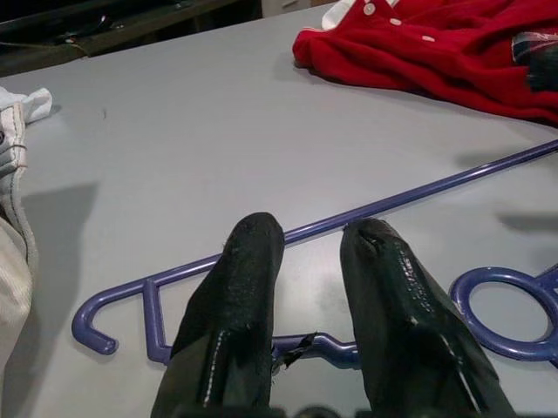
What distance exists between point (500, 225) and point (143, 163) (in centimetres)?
25.8

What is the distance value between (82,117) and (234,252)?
15.56 inches

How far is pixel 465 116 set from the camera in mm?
290

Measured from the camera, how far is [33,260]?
167 mm

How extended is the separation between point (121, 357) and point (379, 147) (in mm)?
216

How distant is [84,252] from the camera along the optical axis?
214 millimetres

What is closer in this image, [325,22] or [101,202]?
[101,202]

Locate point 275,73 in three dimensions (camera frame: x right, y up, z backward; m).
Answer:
(-0.004, 0.163, -0.424)

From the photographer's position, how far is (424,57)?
1.021ft

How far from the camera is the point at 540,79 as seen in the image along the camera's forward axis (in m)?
0.17

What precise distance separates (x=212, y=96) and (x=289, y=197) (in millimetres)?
214

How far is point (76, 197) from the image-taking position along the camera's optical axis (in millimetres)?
263

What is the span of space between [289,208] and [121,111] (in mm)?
267

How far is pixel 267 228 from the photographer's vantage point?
0.09m

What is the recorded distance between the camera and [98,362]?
0.15 m

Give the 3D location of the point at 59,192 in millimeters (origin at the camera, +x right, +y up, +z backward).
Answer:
(-169, 13, -272)

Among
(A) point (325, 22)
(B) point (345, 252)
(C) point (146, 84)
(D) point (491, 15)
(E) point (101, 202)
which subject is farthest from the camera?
(A) point (325, 22)

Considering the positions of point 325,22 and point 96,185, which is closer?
point 96,185

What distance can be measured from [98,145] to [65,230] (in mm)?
125

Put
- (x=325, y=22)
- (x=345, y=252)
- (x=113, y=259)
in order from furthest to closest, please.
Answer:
1. (x=325, y=22)
2. (x=113, y=259)
3. (x=345, y=252)

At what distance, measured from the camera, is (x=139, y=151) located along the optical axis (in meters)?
0.31

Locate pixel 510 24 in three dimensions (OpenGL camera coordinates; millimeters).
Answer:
(186, 149, -282)

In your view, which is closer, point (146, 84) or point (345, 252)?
point (345, 252)
